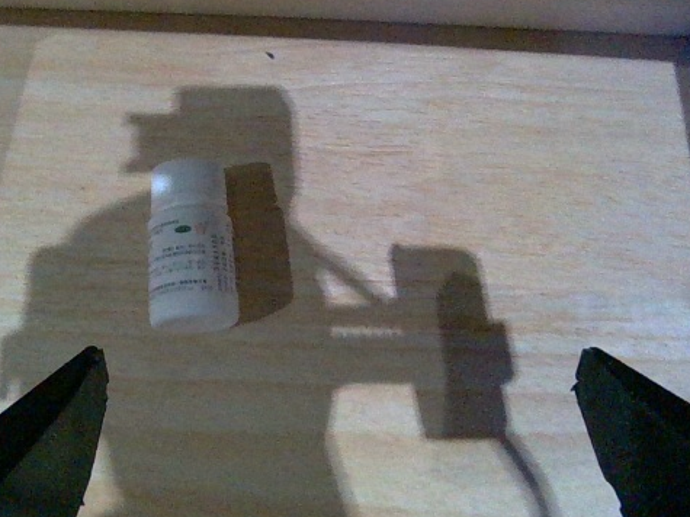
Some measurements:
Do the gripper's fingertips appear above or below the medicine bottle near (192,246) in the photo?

below

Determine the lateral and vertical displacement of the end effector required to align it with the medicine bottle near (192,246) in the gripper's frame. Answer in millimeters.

left by 40 and down by 26

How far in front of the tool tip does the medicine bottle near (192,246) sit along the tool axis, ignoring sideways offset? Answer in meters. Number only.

0.086

